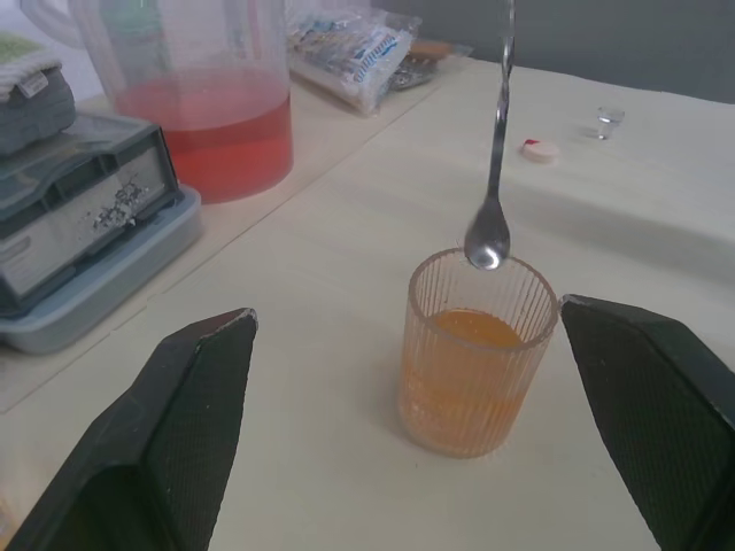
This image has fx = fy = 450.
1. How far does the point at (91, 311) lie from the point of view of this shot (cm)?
30.7cm
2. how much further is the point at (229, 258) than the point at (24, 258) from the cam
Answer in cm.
10.2cm
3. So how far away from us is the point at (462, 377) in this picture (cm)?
20.3cm
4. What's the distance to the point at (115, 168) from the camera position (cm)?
31.4cm
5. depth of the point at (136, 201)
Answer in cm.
34.1cm
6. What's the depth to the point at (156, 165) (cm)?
35.1cm
